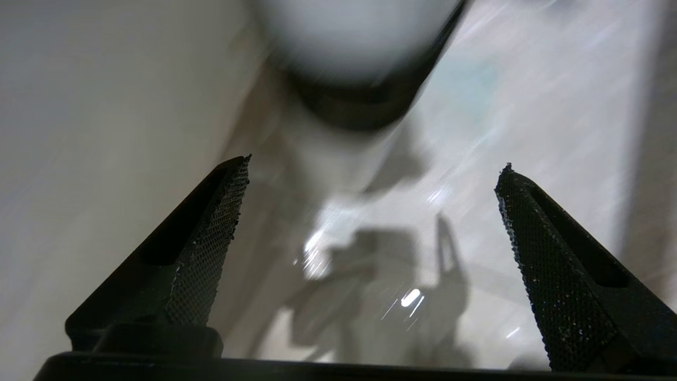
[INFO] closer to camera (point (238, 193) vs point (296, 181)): point (238, 193)
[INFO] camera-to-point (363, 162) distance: 18 centimetres
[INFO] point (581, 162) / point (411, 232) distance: 15 centimetres
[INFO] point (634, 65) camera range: 29 centimetres
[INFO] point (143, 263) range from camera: 8 centimetres
